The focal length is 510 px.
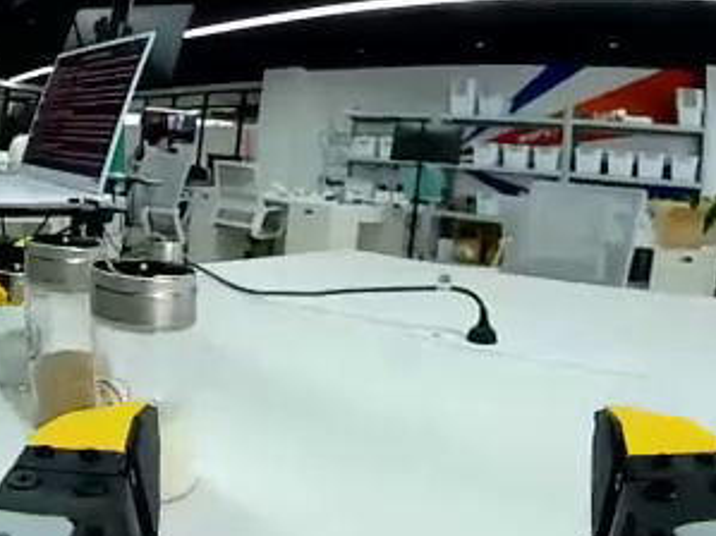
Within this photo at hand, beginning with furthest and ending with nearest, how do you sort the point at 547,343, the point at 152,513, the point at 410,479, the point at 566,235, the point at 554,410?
the point at 566,235
the point at 547,343
the point at 554,410
the point at 410,479
the point at 152,513

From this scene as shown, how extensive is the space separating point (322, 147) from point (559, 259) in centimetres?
445.4

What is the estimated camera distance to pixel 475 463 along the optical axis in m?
0.311

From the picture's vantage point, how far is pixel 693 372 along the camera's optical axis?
474 mm

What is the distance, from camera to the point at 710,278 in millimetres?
2286

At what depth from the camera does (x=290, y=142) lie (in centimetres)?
569.8

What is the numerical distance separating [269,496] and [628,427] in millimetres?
215

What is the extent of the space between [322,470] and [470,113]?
5.394 meters

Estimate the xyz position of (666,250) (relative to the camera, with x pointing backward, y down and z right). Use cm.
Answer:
(-235.9, -3.8, 165.7)

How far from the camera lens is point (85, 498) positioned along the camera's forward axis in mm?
74

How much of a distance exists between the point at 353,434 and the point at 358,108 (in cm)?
562.6

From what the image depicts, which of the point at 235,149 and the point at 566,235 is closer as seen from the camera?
the point at 566,235

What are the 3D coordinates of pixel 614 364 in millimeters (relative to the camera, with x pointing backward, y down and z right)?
(-513, 119, 285)

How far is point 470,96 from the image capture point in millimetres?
5194

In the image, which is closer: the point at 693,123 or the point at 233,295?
the point at 233,295

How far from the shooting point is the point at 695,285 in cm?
232.0

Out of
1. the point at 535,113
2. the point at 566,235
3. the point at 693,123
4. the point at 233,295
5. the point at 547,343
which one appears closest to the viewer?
the point at 547,343

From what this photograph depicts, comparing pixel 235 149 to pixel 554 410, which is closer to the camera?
pixel 554 410

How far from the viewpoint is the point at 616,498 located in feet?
0.270

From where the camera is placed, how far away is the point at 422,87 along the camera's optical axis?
5347mm

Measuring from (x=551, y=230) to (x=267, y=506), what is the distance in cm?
149.8

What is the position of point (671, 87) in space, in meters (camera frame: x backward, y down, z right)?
(-4.210, -1.743, 3.240)

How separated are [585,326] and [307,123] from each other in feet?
17.558
